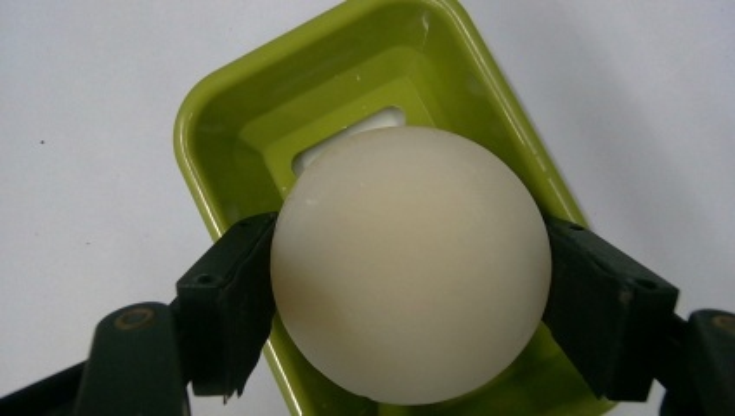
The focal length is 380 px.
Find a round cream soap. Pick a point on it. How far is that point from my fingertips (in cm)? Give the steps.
Where the fingertips would meet: pixel (396, 229), depth ≈ 11.2 cm
Round cream soap: pixel (411, 255), depth ≈ 7.3 cm
Forward = object depth - fingertip depth = 7.3 - 11.2 = -3.9 cm
Right of the fingertips ≈ 0.0 cm
Down from the fingertips ≈ 0.3 cm
Total distance = √(forward² + right² + down²) = √((-3.9)² + 0.0² + 0.3²) = 3.9 cm
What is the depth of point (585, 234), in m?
0.080
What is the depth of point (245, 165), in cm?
12.4
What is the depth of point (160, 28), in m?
0.151
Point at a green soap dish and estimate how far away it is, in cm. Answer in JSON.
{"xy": [389, 56], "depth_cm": 12.3}
